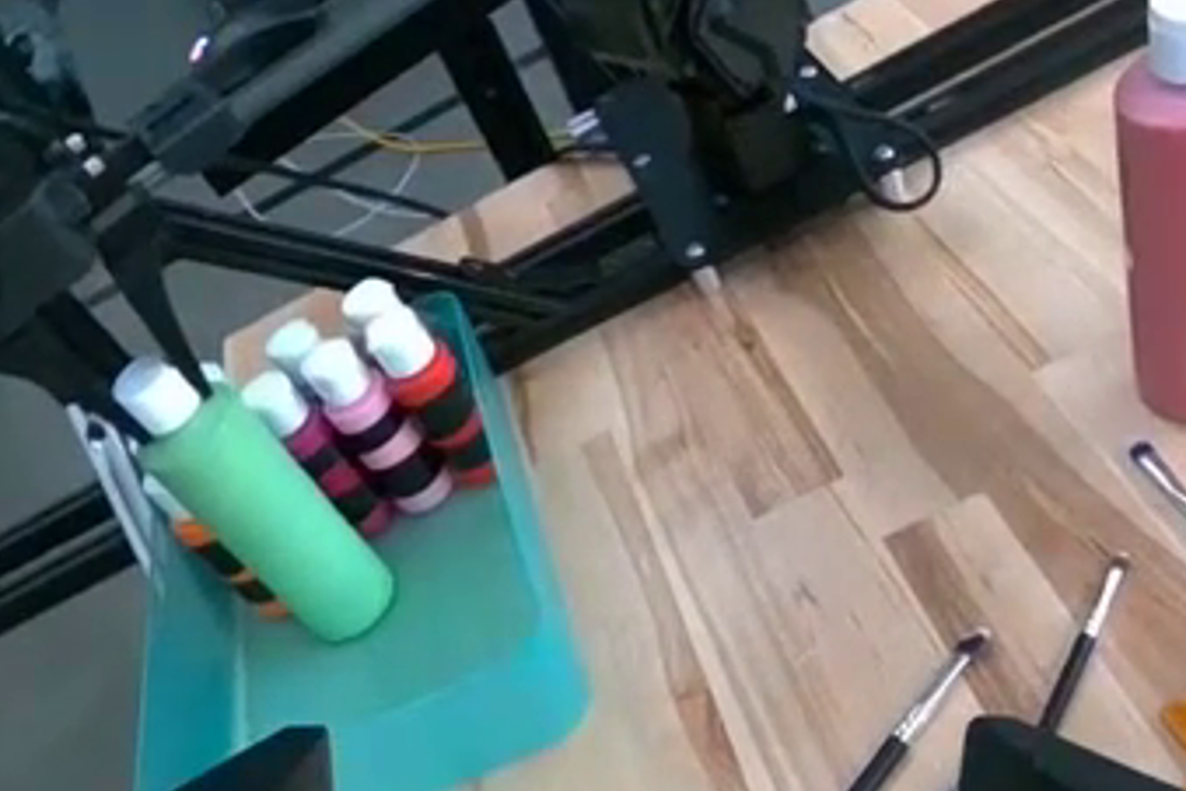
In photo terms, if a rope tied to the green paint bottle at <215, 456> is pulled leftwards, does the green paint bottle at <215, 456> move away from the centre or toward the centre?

away from the centre

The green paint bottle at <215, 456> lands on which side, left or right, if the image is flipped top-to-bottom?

left

